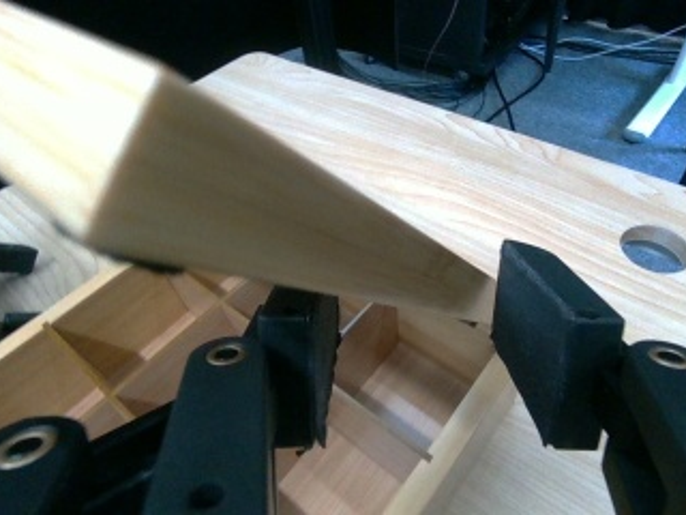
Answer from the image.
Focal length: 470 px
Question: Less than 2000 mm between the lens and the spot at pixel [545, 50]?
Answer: Yep.

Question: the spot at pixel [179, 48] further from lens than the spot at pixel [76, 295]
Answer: Yep.

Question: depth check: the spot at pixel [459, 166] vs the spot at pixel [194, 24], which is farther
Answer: The spot at pixel [194, 24].

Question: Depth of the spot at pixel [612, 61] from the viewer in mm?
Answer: 1586 mm.

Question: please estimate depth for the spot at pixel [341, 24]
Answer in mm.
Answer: 1428 mm.

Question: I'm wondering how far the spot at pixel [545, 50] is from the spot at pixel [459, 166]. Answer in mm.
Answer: 1561 mm.

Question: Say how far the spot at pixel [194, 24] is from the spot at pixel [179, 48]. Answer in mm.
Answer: 72 mm.

